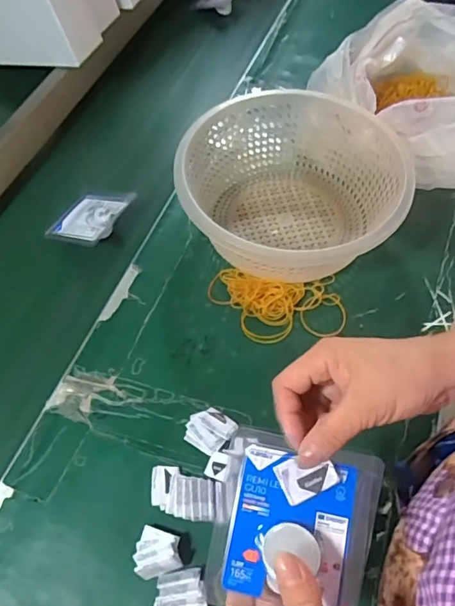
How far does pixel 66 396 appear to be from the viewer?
53.9 cm

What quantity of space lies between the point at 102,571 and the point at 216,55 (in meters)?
1.004

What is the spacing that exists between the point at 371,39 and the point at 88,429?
24.75 inches

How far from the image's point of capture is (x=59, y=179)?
102.2cm

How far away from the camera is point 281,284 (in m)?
0.585

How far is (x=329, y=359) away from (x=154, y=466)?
253mm

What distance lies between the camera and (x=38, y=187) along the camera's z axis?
3.267ft

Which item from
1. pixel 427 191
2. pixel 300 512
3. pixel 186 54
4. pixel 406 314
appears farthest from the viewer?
pixel 186 54

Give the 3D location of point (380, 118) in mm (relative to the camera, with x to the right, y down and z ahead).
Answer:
(198, -238, 630)

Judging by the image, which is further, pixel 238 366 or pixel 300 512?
pixel 238 366

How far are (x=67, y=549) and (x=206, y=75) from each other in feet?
3.234

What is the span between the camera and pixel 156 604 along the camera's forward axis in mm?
427

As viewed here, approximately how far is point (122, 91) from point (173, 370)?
2.348 feet

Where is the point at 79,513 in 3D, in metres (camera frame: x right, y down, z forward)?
(-0.144, 0.205, 0.475)

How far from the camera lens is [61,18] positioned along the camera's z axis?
0.700 m

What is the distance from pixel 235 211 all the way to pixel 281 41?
1.343 ft

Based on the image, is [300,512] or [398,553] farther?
[398,553]

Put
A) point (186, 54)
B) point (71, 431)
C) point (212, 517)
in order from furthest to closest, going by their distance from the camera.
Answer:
point (186, 54) → point (71, 431) → point (212, 517)

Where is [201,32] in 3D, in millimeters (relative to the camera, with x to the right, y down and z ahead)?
(-53, -556, 1005)

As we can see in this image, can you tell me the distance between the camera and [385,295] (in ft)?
2.017

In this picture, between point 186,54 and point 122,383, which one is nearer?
point 122,383

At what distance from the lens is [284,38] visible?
887mm

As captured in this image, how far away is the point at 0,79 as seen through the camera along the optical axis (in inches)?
34.36
